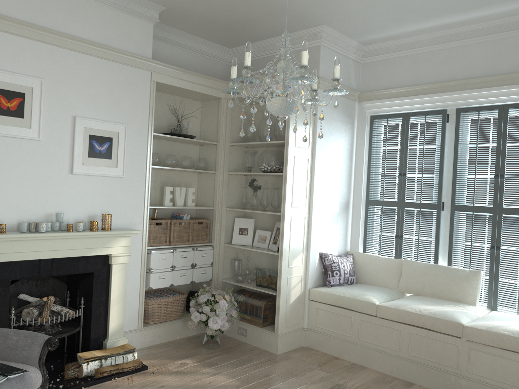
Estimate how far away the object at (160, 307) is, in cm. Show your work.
Edge pixels: (160, 288), (160, 322)
Real size ≈ 35.2 cm
Size in pixels = 322 - 288 = 34 px
Focal length ≈ 450 px
Distance = focal length · real size / size in pixels = 450 · 35.2 / 34 = 465.9 cm
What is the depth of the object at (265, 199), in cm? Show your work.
Edge pixels: (268, 188), (262, 208)
Real size ≈ 22.9 cm
Size in pixels = √((268 - 262)² + (208 - 188)²) = 21 px
Distance = focal length · real size / size in pixels = 450 · 22.9 / 21 = 490.7 cm
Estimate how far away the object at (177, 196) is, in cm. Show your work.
Edge pixels: (163, 196), (195, 198)
Real size ≈ 34.5 cm
Size in pixels = √((195 - 163)² + (198 - 196)²) = 32 px
Distance = focal length · real size / size in pixels = 450 · 34.5 / 32 = 485.2 cm
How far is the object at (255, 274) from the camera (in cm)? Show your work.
Edge pixels: (256, 266), (252, 282)
Real size ≈ 18.7 cm
Size in pixels = √((256 - 252)² + (282 - 266)²) = 16 px
Distance = focal length · real size / size in pixels = 450 · 18.7 / 16 = 525.9 cm
